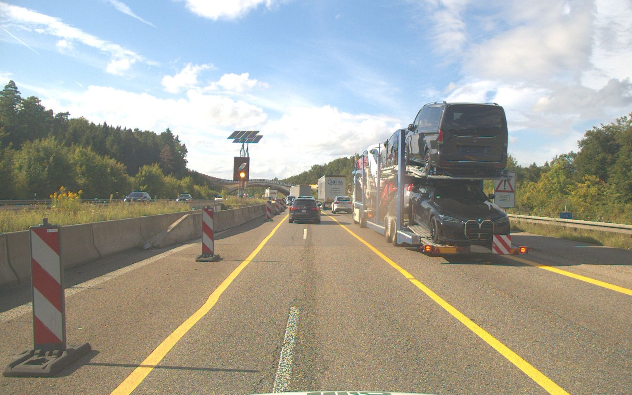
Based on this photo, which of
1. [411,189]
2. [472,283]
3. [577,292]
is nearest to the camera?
[577,292]

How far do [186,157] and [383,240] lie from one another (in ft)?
29.1

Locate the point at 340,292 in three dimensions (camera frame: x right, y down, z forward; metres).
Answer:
(0.31, 1.51, 8.56)

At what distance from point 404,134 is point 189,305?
32.4 ft

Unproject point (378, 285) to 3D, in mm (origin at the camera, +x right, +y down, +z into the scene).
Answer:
(998, 1505, 9210)

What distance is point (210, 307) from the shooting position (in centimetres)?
736

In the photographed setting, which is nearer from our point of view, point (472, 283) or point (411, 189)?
point (472, 283)

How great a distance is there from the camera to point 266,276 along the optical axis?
33.5 ft

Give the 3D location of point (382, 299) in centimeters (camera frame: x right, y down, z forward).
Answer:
(93, 152, 807)

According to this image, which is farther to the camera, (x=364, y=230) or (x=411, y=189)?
(x=364, y=230)

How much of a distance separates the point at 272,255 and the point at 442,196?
15.2 feet

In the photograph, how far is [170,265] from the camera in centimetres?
1163

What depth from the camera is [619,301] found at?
26.7 feet

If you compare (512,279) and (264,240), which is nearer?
(512,279)

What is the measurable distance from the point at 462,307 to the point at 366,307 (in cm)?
140

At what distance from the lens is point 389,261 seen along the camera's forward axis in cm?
1291

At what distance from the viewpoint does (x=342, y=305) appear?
7.49 m

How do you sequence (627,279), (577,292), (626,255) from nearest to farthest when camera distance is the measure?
1. (577,292)
2. (627,279)
3. (626,255)

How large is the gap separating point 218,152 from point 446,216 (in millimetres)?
5621

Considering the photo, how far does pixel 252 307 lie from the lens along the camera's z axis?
7.34 metres

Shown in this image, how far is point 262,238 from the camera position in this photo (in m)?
19.3

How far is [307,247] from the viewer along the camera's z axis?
16092mm

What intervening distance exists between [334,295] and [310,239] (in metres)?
10.7
